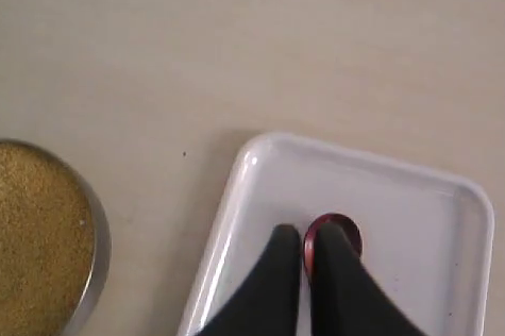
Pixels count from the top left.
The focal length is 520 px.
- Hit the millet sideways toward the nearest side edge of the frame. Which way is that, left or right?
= left
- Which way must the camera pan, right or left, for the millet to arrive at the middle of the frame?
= left
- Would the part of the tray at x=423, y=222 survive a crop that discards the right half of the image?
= no
